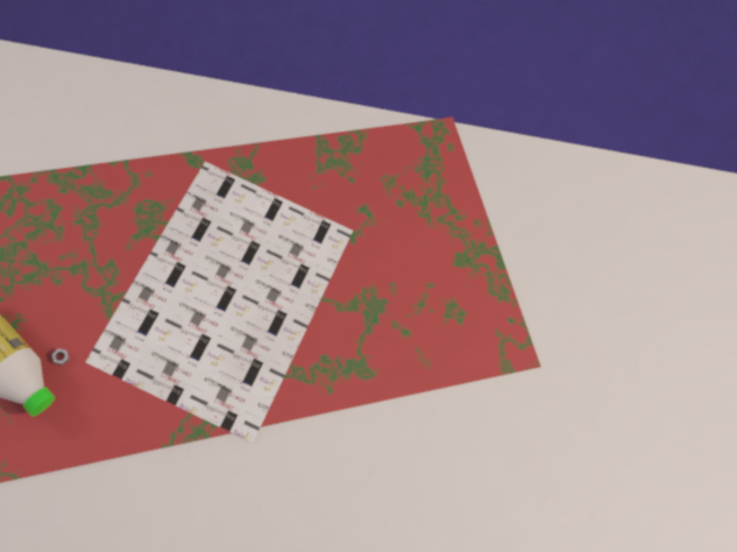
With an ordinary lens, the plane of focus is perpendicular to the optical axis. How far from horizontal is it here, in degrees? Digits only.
25

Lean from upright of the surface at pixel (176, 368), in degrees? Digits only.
90

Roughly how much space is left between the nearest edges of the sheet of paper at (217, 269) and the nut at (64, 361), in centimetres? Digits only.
1.8

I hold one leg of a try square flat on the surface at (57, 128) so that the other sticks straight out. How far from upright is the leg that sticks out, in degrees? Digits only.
0

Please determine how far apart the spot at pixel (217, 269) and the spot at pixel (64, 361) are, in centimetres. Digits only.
20.6

